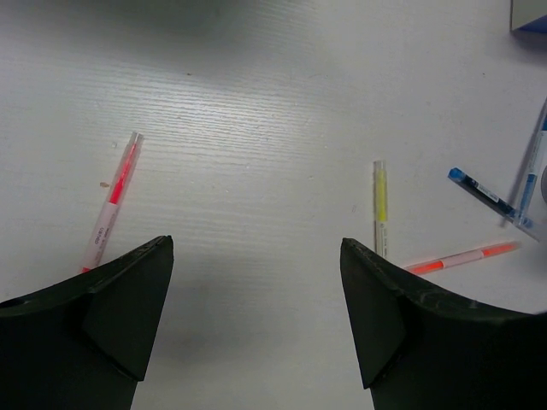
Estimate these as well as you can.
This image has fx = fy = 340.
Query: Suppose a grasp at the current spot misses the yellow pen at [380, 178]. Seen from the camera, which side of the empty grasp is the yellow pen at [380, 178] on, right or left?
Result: Right.
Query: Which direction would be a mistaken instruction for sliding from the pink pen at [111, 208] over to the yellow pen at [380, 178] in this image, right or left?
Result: Left.
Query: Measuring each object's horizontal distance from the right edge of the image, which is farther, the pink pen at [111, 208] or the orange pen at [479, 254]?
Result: The pink pen.
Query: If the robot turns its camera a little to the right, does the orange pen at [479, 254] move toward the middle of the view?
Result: Yes.
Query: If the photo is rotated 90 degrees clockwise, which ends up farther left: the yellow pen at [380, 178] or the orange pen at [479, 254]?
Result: The orange pen.
